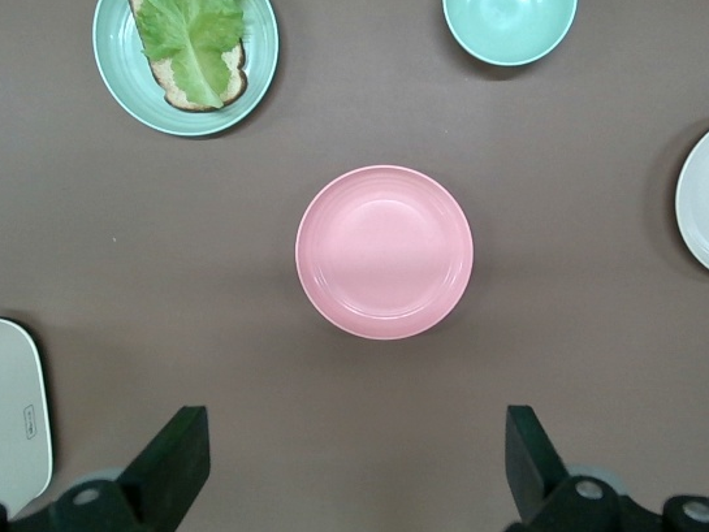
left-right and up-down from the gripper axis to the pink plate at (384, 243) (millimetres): right by 3, up by 6
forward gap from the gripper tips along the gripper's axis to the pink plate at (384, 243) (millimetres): 419
